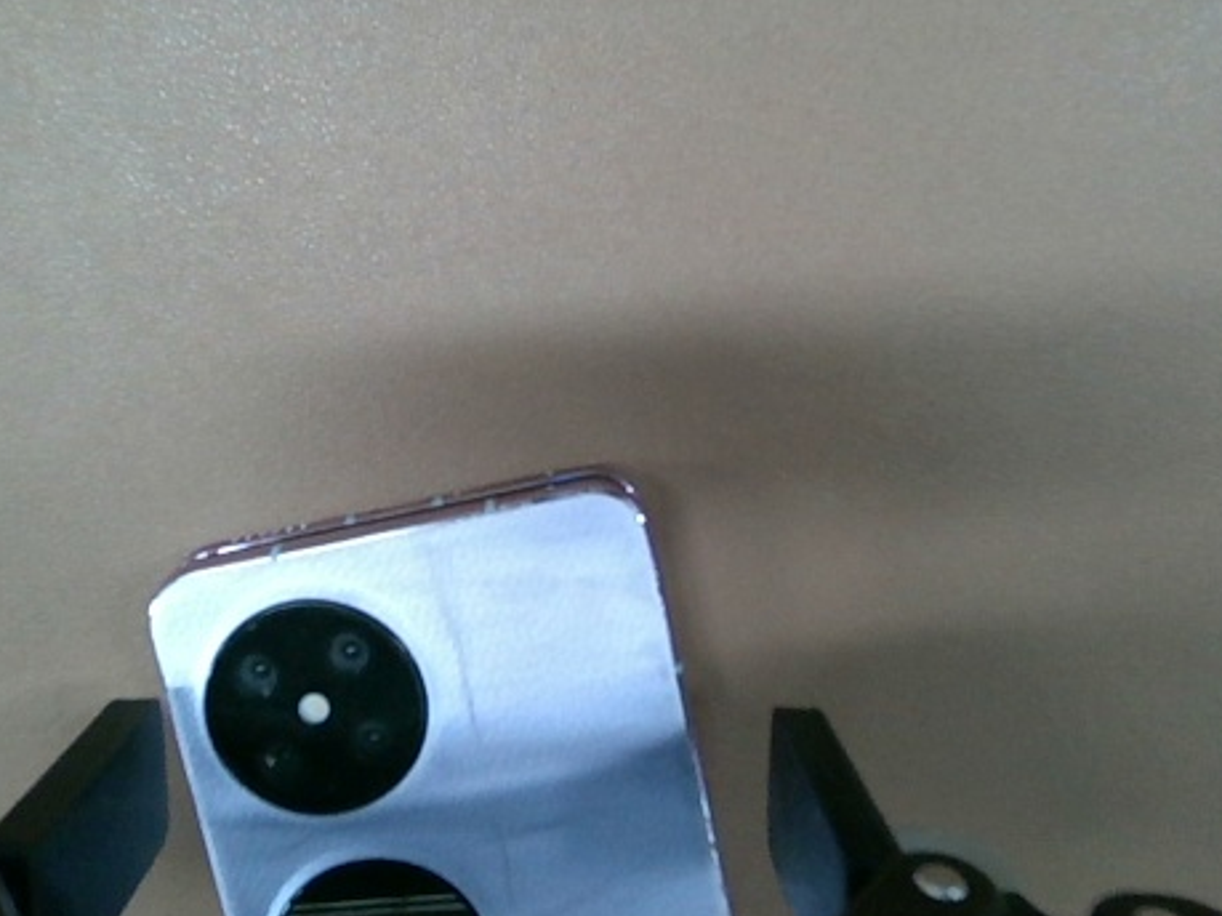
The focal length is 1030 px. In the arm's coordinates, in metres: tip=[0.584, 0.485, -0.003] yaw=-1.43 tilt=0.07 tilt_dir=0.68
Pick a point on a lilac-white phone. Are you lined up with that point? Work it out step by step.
Lilac-white phone: pixel (445, 768)
Going straight down, the gripper lands at: (476, 733)
Offset right in the picture ~ -0.003 m
Offset up in the picture ~ 0.000 m
Picture right, in the arm's axes = (cos(yaw), sin(yaw)) = (cos(-1.43), sin(-1.43)) = (0.140, -0.990)
Picture up, in the arm's axes = (-sin(yaw), cos(yaw)) = (0.990, 0.140)
Move = offset right * picture right + offset up * picture up = -0.003 * (0.140, -0.990) + 0.000 * (0.990, 0.140) = (0.000, 0.003) m
Target = tip + move = (0.584, 0.485) + (0.000, 0.003) = (0.584, 0.488) m
Distance to move = sqrt(0.000**2 + 0.003**2) = 0.003 m
Lined up (within 0.02 m)? 0.003 < 0.02, so yes
